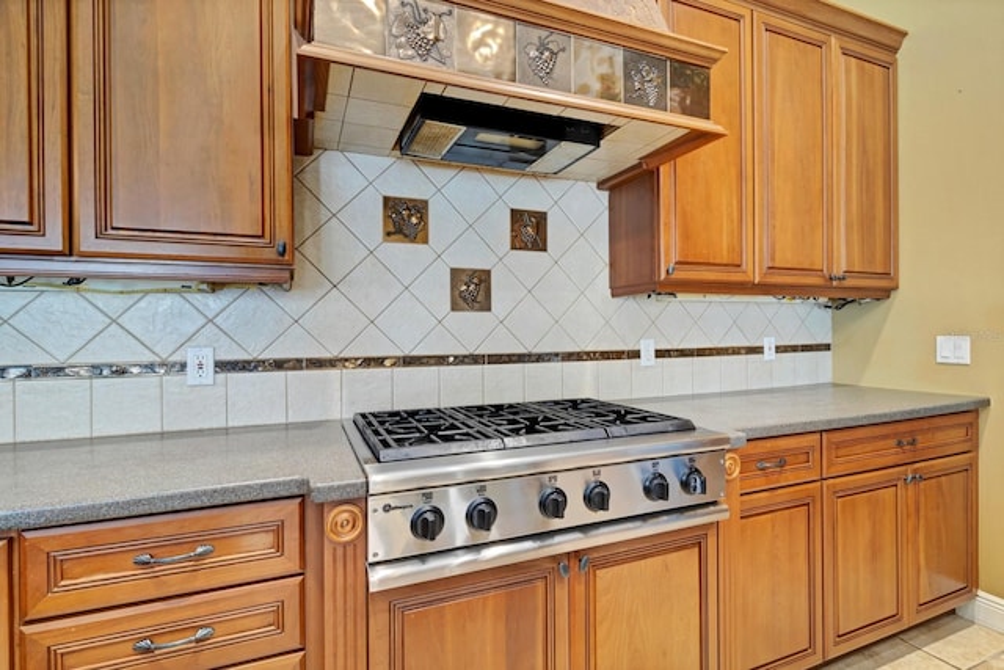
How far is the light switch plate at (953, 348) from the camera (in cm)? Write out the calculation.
Endpoints: (935, 350), (971, 350)
Real span ≈ 15.3 cm
Span in pixels = 971 − 935 = 36 px
Focal length ≈ 520 px
Depth = focal length × real span / span in pixels = 520 × 15.3 / 36 = 221.0 cm
